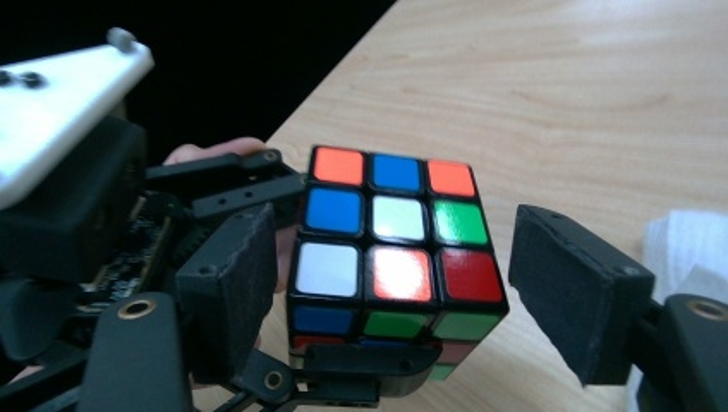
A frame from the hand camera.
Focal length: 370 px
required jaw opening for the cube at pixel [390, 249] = 5 cm
